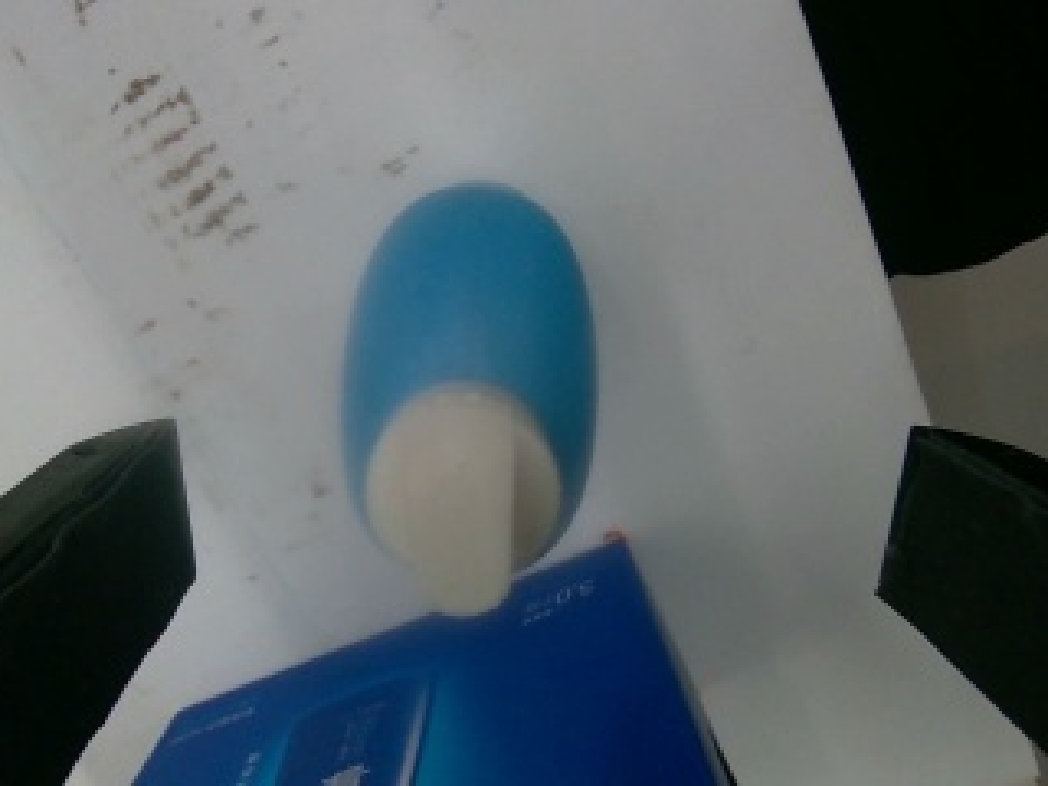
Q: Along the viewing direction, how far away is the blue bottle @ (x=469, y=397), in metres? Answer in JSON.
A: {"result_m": 0.118}
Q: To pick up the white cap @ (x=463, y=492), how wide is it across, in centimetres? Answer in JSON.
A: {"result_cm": 3.1}
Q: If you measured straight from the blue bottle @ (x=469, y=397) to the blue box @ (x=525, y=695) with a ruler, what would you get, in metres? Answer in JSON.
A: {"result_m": 0.178}
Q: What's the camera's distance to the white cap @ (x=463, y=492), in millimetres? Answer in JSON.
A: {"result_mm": 111}
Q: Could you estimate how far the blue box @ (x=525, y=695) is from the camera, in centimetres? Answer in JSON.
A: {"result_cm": 25.7}
